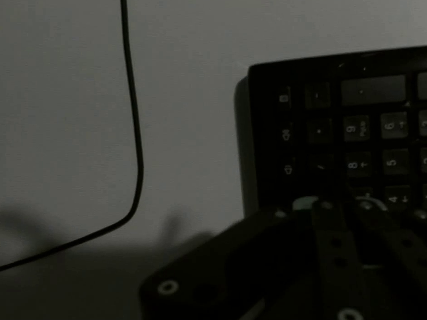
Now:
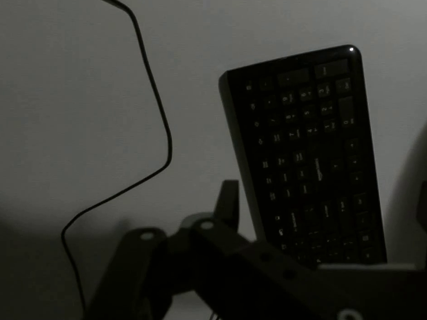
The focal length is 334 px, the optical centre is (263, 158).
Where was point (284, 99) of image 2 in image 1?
[349, 128]
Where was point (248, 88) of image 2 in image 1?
[283, 99]
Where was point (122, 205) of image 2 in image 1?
[49, 273]
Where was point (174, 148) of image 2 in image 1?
[144, 191]
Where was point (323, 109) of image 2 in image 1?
[426, 159]
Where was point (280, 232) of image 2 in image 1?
out of view
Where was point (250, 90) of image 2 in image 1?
[285, 103]
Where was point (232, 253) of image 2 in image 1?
on the gripper
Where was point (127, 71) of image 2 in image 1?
[96, 56]
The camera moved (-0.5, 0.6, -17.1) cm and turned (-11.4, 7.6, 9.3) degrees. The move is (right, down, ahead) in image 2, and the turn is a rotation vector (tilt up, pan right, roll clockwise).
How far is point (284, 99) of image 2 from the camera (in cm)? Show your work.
Match in image 1: (349, 128)
Lens distortion: small
With the camera's turn undone = (349, 128) rotated by (11.4, -7.6, -9.3) degrees = (294, 50)
Parallax in y = 50 - 99 = -49 px
Pixels from centre = 50 - 158 = -108 px
Depth = (focal length * move down - pixels from centre * move ahead) / parallax = (334 * 0.6 - (-108) * (-17.1)) / (-49) = (200.4 - 1846.8) / (-49) = -1646.4 / (-49) = 33.6 cm
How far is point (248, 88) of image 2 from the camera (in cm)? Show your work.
Match in image 1: (283, 99)
Lens distortion: small
With the camera's turn undone = (283, 99) rotated by (11.4, -7.6, -9.3) degrees = (222, 28)
Parallax in y = 28 - 88 = -60 px
Pixels from centre = 28 - 158 = -130 px
Depth = (focal length * move down - pixels from centre * move ahead) / parallax = (334 * 0.6 - (-130) * (-17.1)) / (-60) = (200.4 - 2223) / (-60) = -2022.6 / (-60) = 33.7 cm
